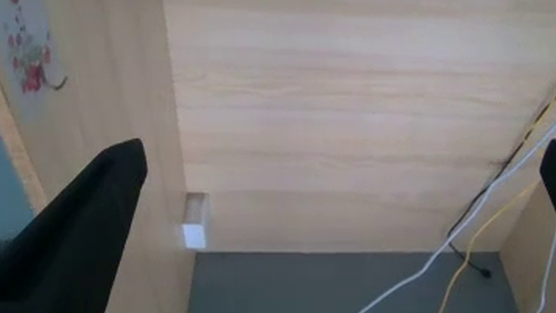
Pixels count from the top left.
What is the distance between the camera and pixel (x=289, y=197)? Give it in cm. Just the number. 106.9
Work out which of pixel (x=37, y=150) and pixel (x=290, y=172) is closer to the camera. pixel (x=37, y=150)
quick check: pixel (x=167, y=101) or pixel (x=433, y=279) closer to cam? pixel (x=167, y=101)
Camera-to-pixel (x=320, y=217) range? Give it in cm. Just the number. 111.8
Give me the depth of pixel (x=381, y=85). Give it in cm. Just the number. 89.0
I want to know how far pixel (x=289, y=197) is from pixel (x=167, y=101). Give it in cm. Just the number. 35.0
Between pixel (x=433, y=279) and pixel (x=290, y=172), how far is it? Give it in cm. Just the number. 41.9
